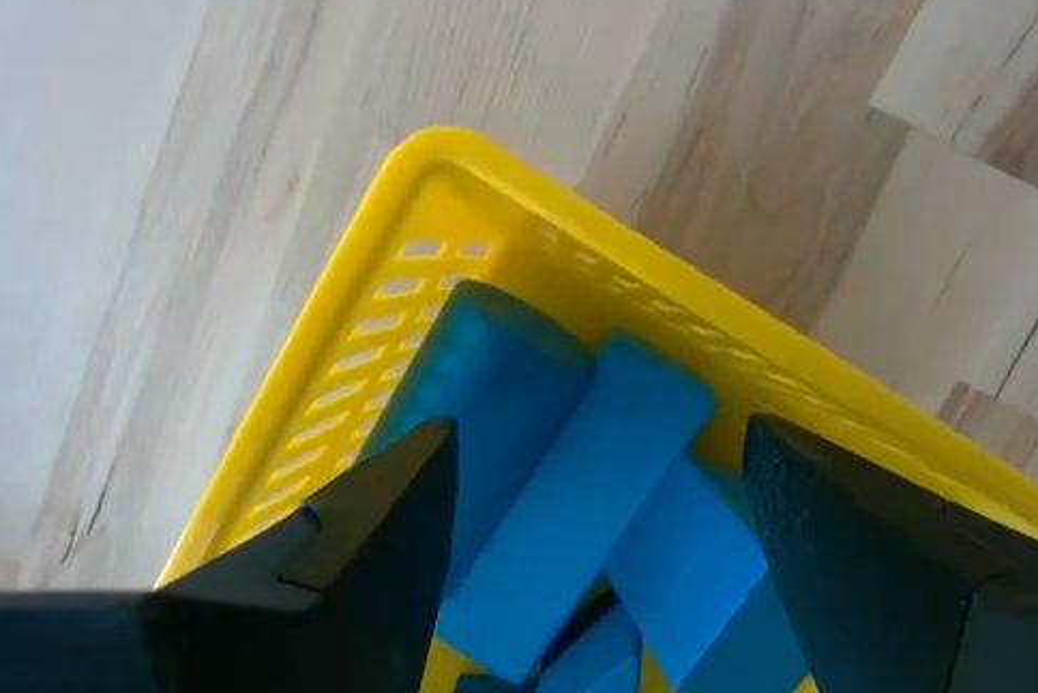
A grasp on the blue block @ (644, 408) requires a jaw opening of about 2.1 centimeters.
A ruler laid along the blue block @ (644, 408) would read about 7.1 centimeters.
